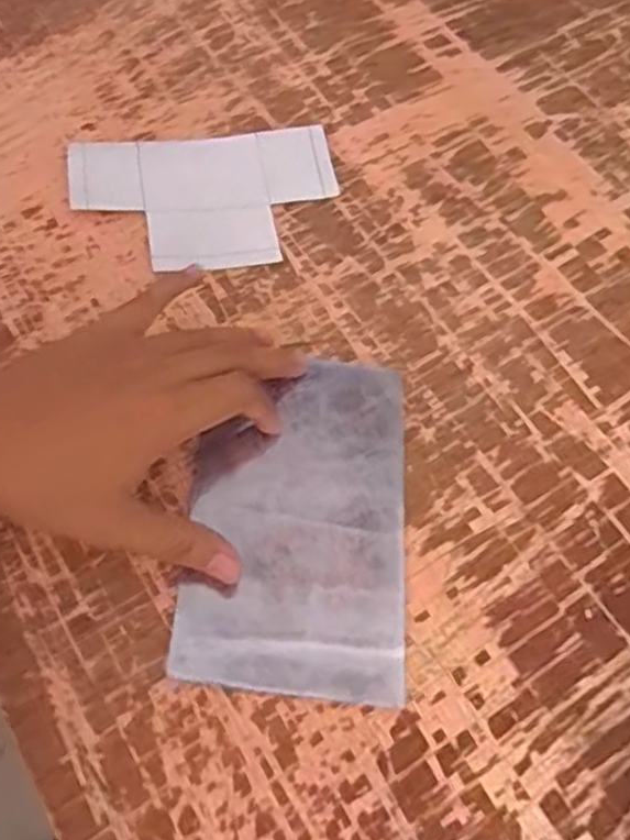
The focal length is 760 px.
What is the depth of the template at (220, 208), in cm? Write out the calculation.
Opposite edges: (69, 205), (340, 184)
Physical size ≈ 17.1 cm
Size in the image = sqrt((340 - 69)^2 + (205 - 184)^2) = 272 px
Distance = focal length * physical size / size in the image = 760 * 17.1 / 272 = 47.8 cm
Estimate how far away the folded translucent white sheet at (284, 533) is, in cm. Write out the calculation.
Opposite edges: (314, 358), (314, 702)
Physical size ≈ 17.4 cm
Size in the image = 702 - 358 = 344 px
Distance = focal length * physical size / size in the image = 760 * 17.4 / 344 = 38.4 cm
